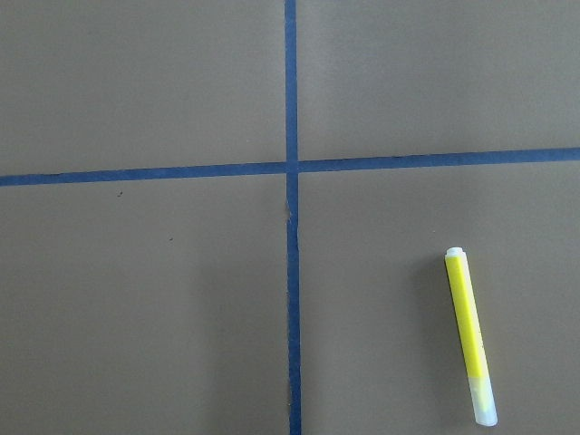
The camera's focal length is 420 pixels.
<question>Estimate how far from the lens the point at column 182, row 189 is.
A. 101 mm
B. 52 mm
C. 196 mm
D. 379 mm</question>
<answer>D</answer>
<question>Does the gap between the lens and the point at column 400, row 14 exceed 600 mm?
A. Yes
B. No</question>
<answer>B</answer>
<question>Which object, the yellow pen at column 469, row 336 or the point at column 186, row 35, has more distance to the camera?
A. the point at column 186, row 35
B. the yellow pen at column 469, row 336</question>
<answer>A</answer>
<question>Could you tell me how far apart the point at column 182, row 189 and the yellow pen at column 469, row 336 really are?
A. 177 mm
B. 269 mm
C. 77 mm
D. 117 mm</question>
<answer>B</answer>
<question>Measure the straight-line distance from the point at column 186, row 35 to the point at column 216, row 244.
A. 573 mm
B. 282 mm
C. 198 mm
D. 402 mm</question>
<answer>C</answer>
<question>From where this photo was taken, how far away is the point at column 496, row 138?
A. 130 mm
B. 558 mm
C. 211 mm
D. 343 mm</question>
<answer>D</answer>
